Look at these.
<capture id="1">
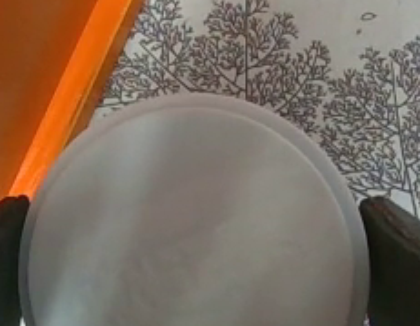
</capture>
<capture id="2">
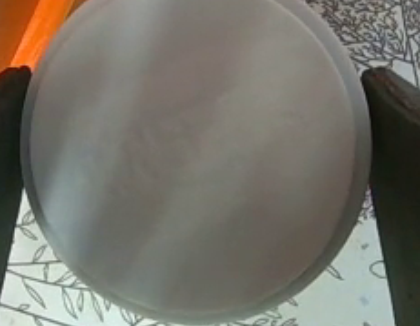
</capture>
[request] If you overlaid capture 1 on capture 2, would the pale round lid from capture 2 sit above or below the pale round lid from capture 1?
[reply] above
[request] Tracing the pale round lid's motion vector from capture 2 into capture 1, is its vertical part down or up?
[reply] down
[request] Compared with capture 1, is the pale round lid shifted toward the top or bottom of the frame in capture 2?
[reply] top
